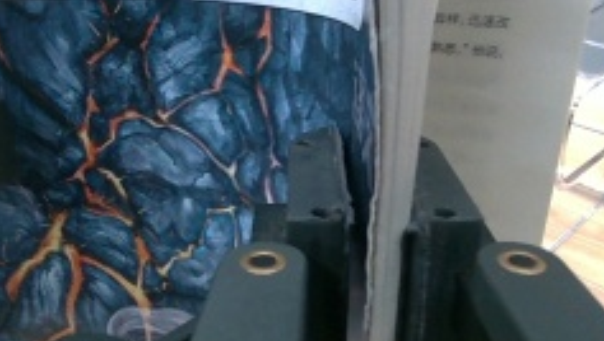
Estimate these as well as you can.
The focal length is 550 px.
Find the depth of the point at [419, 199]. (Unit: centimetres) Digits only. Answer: 7.9
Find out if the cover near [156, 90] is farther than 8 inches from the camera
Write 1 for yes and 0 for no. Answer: 0
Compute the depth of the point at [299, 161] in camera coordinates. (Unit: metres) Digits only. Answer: 0.095
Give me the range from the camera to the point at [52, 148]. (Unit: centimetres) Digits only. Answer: 13.8
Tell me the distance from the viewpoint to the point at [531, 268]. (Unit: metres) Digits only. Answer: 0.070
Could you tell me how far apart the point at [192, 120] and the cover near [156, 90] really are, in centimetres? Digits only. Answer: 1.0
